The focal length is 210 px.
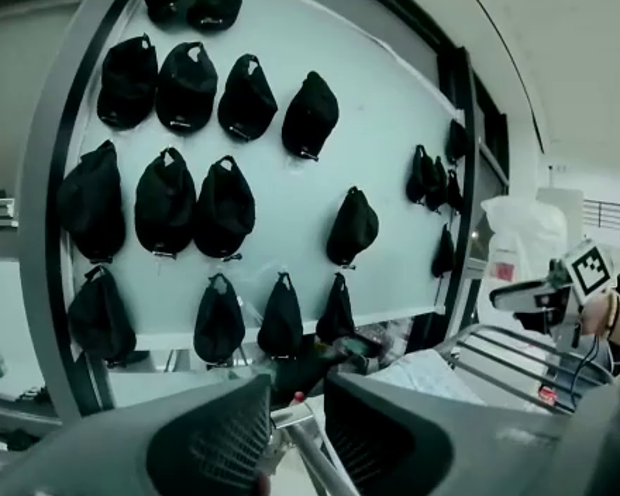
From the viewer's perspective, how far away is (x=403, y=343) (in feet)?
4.28

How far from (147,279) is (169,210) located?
21.3cm

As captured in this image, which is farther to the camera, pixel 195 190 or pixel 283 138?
pixel 283 138

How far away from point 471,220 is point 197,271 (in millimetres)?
1359

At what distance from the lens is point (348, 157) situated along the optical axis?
2.388ft

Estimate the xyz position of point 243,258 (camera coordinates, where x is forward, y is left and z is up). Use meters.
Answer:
(0.587, 0.190, -0.029)

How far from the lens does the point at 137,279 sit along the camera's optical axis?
0.45 metres

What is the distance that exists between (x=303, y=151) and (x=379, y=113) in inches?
17.10

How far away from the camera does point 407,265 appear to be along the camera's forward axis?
969mm

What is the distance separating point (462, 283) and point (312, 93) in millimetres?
1235

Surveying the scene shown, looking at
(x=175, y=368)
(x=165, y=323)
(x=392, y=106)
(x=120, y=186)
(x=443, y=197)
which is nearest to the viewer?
(x=120, y=186)

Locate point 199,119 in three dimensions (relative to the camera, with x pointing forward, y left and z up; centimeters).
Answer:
(46.2, 27.3, 33.2)

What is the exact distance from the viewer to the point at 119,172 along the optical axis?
1.243 feet

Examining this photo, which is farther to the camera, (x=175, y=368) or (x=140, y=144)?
(x=175, y=368)

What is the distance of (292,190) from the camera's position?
639mm

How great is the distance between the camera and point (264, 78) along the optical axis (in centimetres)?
52.1

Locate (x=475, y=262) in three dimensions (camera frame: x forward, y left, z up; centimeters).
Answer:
(132.3, -118.8, -8.4)

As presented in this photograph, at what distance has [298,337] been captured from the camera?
0.63 meters

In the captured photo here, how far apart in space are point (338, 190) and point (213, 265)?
18.50 inches

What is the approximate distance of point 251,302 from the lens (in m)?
0.61

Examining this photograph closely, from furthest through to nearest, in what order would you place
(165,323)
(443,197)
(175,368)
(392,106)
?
(443,197) → (392,106) → (175,368) → (165,323)

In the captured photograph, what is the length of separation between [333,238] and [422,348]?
107.6 centimetres

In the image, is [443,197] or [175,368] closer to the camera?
[175,368]
